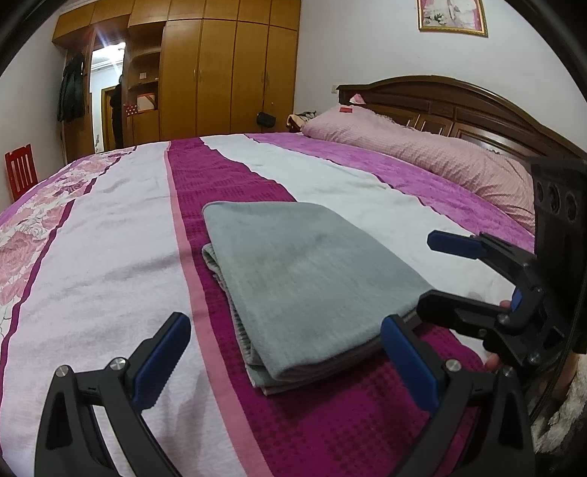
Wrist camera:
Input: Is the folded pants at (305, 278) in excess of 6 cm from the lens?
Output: yes
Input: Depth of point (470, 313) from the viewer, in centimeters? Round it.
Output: approximately 8 cm
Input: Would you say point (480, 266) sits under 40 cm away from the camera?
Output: yes
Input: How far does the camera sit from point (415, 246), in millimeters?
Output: approximately 281 mm
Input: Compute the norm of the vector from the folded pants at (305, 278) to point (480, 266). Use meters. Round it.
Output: approximately 0.28 m
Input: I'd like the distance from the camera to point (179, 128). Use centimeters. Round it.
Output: approximately 216 cm
